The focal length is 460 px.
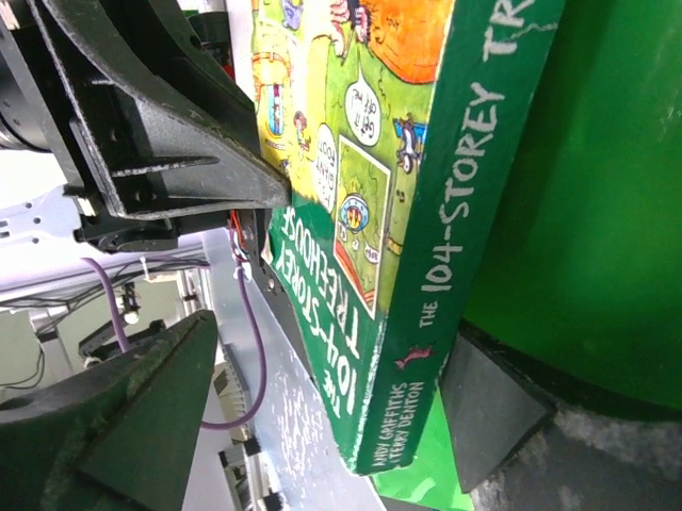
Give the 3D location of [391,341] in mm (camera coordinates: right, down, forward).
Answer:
(12, 21, 115)

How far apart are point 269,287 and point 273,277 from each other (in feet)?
0.055

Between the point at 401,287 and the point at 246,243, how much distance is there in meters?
0.380

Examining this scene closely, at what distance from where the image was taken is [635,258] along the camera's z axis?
3.85 inches

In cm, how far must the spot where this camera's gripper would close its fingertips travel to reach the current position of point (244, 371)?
61.7

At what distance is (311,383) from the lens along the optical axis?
39.2 centimetres

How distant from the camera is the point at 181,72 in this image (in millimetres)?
212

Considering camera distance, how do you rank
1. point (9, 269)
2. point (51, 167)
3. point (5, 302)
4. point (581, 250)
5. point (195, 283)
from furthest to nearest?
point (195, 283)
point (5, 302)
point (51, 167)
point (9, 269)
point (581, 250)

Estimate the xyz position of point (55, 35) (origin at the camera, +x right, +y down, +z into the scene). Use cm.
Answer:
(-10.9, -8.4, 17.2)

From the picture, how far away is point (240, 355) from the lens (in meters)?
0.733

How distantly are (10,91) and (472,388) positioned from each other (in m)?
0.231

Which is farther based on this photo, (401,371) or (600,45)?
(401,371)

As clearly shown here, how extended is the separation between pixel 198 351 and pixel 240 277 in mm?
435

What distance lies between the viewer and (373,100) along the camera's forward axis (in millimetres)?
106

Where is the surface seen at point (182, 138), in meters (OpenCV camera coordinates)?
(-0.069, -0.050, 0.197)

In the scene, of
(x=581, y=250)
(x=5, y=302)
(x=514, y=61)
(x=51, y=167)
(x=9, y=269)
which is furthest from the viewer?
(x=5, y=302)

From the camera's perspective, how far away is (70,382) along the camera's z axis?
0.274ft

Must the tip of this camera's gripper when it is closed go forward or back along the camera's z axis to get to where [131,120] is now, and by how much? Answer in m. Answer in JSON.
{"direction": "forward", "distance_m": 0.052}

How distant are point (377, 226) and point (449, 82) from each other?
3.8 centimetres

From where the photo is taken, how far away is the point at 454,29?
78mm

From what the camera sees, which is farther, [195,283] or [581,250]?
[195,283]

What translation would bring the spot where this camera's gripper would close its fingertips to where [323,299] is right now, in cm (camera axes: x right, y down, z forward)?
(0.0, -0.5, 0.6)

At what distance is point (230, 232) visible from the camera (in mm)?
574

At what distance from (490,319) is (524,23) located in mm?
91

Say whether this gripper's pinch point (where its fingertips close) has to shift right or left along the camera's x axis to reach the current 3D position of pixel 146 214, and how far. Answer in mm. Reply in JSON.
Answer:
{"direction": "left", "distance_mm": 87}

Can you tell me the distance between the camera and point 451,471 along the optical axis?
0.182 m
